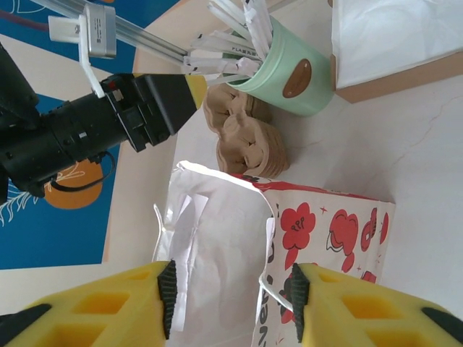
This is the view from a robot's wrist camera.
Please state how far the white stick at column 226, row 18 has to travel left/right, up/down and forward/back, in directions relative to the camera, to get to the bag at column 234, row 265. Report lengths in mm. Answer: Right: 11 millimeters, down: 332 millimeters and back: 43 millimeters.
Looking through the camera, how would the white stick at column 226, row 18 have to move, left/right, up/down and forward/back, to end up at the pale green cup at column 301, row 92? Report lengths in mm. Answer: Right: 110 millimeters, down: 98 millimeters and forward: 20 millimeters.
